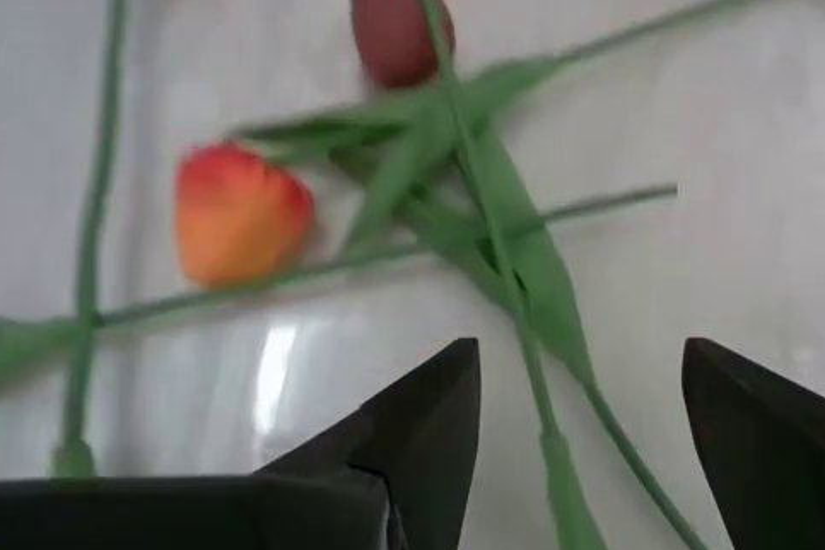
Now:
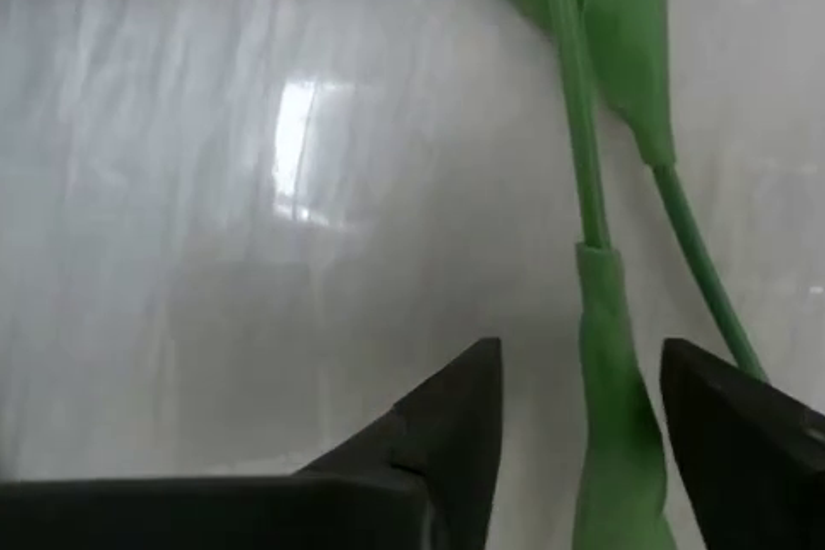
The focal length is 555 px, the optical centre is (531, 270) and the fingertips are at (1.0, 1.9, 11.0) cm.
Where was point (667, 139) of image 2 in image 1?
[586, 363]
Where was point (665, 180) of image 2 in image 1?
[593, 394]
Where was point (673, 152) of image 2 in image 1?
[592, 371]
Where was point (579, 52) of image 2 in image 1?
[528, 325]
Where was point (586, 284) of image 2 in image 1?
[548, 460]
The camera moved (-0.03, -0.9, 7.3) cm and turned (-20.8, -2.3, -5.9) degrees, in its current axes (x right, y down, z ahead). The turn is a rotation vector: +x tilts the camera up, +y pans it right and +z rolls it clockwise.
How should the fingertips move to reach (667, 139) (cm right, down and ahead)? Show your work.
Match in image 1: (586, 363)
Lens distortion: small
Corrected for the turn = (586, 363) rotated by (20.8, 2.3, 5.9) degrees = (610, 166)
Disparity in x = 610 - 667 = -57 px
Pixels from centre = 610 - 531 = 79 px
Depth = (focal length × move right - pixels from centre × move ahead) / disparity = (555 × (-0.03) - 79 × 7.3) / (-57) = (-16.65 - 576.7) / (-57) = -593.35 / (-57) = 10.4 cm
Right of the camera = (x - centre x) × depth / focal length = (667 - 531) × 10.4 / 555 = 2.5 cm
Down from the camera = (y - centre y) × depth / focal length = (139 - 270) × 10.4 / 555 = -2.5 cm
From the fingertips = (right, down, depth) - fingertips = (2.5, -2.5, 10.4) - (1.0, 1.9, 11.0) = (1.5, -4.4, -0.6) cm
Would the fingertips close on that exact spot? no
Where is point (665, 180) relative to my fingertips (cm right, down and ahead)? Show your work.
Match in image 1: (593, 394)
Lens distortion: small
Corrected for the turn = (593, 394) rotated by (20.8, 2.3, 5.9) degrees = (612, 197)
Disparity in x = 612 - 665 = -53 px
Pixels from centre = 612 - 531 = 81 px
Depth = (focal length × move right - pixels from centre × move ahead) / disparity = (555 × (-0.03) - 81 × 7.3) / (-53) = (-16.65 - 591.3) / (-53) = -607.95 / (-53) = 11.5 cm
Right of the camera = (x - centre x) × depth / focal length = (665 - 531) × 11.5 / 555 = 2.8 cm
Down from the camera = (y - centre y) × depth / focal length = (180 - 270) × 11.5 / 555 = -1.9 cm
From the fingertips = (right, down, depth) - fingertips = (2.8, -1.9, 11.5) - (1.0, 1.9, 11.0) = (1.8, -3.8, 0.5) cm
Would the fingertips close on that exact spot? no
